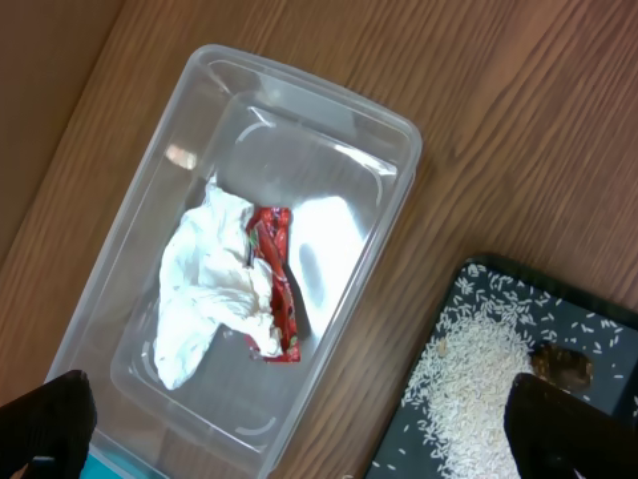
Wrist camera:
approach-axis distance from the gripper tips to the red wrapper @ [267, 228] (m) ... 0.285
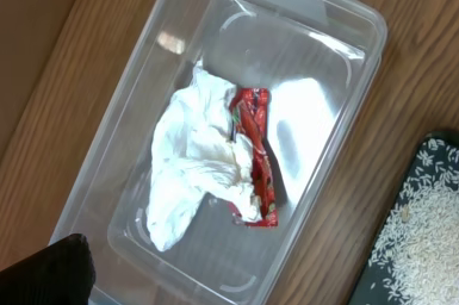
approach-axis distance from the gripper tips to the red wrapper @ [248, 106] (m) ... 0.285
